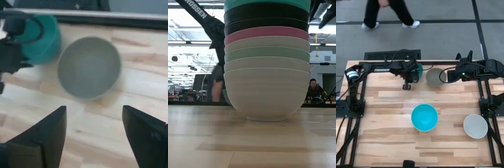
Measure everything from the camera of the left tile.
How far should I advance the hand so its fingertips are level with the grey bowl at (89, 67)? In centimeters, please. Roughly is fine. 28
